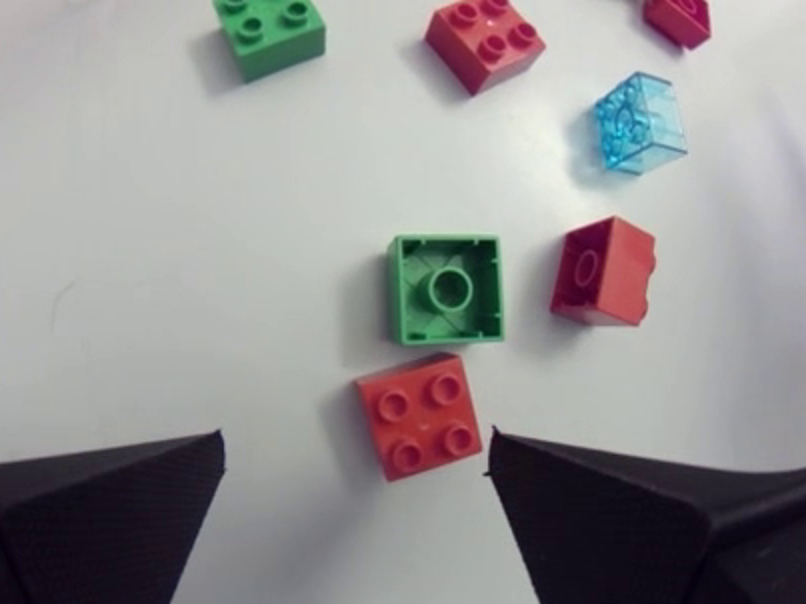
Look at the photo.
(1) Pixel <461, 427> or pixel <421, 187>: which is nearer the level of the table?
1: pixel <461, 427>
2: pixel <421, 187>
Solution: 2
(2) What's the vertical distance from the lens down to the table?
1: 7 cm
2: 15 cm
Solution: 2
